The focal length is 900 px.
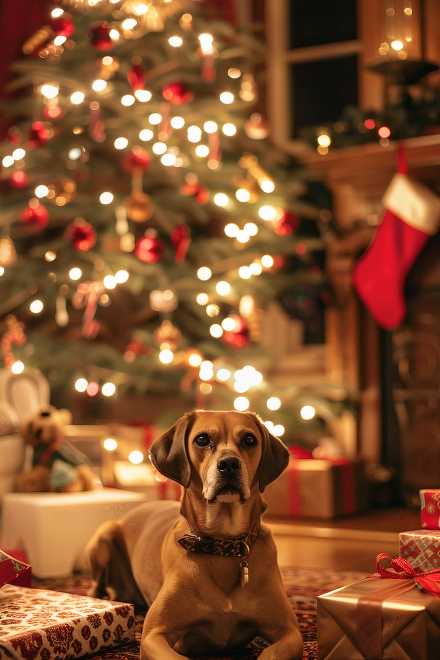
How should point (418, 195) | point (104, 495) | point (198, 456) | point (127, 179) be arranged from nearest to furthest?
point (198, 456) → point (104, 495) → point (418, 195) → point (127, 179)

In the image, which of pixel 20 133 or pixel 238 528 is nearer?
pixel 238 528

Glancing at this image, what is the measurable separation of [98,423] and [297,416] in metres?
1.47

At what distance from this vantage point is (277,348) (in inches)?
209

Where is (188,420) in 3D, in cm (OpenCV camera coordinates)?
(-8, 22, 215)

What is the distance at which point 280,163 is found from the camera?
5.08 m

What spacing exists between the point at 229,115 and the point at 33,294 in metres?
1.44

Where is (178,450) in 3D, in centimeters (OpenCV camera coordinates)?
(-10, 28, 212)

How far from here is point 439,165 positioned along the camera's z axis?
14.3 feet

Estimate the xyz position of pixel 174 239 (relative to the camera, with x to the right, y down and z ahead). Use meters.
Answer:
(-0.24, -0.47, 4.65)

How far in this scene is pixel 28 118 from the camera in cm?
574

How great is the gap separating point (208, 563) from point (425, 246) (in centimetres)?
294

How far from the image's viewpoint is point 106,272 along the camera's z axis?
4543 millimetres

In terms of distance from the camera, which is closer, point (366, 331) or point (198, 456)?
point (198, 456)

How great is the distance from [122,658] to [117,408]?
3.42 m

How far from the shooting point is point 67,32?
4.15 meters

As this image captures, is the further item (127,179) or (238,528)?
(127,179)

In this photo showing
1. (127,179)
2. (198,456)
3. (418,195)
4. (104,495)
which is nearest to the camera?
(198,456)

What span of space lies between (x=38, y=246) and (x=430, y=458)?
257cm

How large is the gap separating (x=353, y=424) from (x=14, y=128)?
2524 millimetres

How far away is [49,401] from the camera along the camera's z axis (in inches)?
204

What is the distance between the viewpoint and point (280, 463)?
2169 millimetres

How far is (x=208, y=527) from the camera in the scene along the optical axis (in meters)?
2.10
